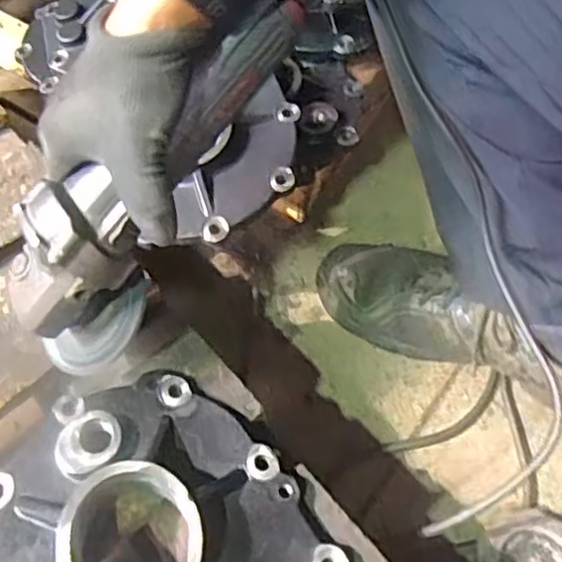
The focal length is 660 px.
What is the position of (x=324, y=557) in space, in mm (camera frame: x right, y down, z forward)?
(21, 164, 464)

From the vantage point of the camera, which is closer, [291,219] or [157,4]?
[157,4]

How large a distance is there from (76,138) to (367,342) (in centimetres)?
41.6

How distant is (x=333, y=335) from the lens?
0.704m

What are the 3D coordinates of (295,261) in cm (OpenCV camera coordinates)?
(1.2, -2.4, 74.0)

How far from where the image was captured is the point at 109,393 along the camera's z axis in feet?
1.620

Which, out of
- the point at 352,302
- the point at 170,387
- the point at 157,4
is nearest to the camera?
the point at 157,4

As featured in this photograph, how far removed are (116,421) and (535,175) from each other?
33.7cm

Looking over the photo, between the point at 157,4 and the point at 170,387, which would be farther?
the point at 170,387

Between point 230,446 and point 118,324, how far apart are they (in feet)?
0.374

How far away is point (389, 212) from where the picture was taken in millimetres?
785

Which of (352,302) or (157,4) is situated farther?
(352,302)

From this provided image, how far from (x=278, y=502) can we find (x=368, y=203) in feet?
1.317

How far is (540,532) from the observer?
624 mm

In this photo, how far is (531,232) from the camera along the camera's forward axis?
0.528m

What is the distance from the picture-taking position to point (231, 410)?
50.7 centimetres

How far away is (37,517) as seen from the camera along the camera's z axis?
0.453m

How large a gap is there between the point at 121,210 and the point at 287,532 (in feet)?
0.758

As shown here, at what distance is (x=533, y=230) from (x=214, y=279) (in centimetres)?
31.5

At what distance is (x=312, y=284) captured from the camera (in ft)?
2.389

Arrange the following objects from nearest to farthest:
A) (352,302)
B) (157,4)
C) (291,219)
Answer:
(157,4), (352,302), (291,219)

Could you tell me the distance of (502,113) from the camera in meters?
0.463

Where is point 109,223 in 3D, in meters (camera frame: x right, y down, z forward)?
(-0.104, -0.034, 0.392)
